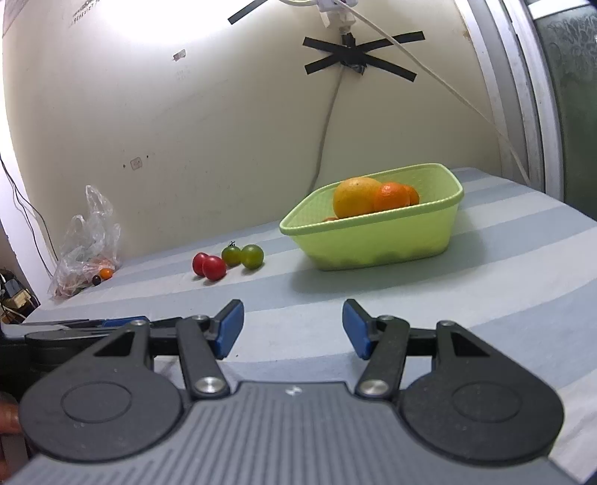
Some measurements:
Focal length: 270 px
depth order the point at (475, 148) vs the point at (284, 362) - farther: the point at (475, 148)
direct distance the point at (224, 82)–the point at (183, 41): 5.6 in
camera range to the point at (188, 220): 22.8 in
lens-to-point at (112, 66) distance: 18.1 in
